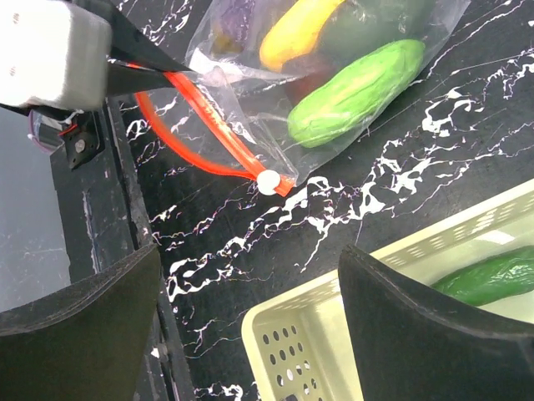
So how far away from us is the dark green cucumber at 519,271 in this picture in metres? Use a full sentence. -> In camera coordinates, the dark green cucumber at 519,271 has a depth of 0.232 metres.
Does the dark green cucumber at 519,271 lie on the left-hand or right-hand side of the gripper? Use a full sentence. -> To grasp the dark green cucumber at 519,271, the jaws have to slide right.
